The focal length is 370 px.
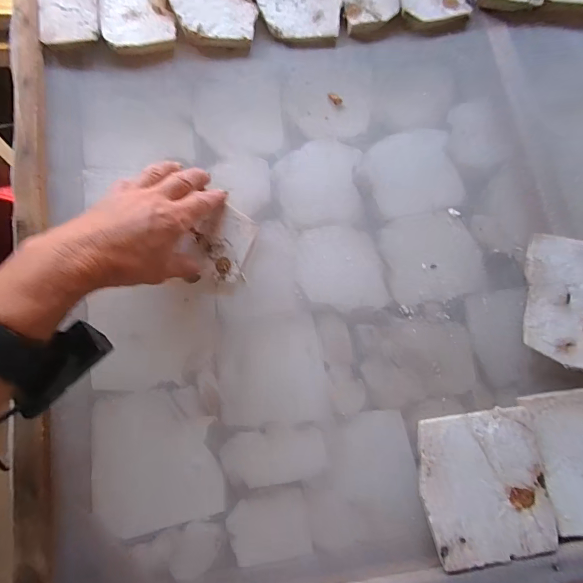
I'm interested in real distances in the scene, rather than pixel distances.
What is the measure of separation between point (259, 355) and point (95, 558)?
218mm

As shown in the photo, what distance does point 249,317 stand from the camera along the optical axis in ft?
1.256

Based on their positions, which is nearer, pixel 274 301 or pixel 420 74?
pixel 274 301

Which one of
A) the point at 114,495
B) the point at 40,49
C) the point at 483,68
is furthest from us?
the point at 483,68

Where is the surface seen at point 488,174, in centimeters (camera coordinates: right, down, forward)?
(21.1, -12.6, 41.8)

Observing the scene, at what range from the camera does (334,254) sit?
1.347 feet

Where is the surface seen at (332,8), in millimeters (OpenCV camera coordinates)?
(44, -313, 418)

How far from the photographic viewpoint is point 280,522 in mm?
336

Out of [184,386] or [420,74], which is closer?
[184,386]

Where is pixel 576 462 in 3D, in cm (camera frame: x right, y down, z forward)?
(23.3, 14.1, 32.5)

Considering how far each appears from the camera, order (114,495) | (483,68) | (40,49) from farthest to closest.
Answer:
(483,68) > (40,49) > (114,495)

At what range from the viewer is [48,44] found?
14.24 inches

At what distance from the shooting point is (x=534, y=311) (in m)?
0.352

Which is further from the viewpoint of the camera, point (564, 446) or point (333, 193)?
point (333, 193)

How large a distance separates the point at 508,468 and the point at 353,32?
45.7 centimetres

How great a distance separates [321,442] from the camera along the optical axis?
1.180ft

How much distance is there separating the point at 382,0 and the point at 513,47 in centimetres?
15.4

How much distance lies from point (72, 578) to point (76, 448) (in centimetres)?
9.7

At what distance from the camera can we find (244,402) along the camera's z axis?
0.367m

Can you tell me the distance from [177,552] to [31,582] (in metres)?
0.109

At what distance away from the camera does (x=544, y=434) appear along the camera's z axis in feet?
1.077

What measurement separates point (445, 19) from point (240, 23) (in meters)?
0.224

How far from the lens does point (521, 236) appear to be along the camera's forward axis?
378 mm
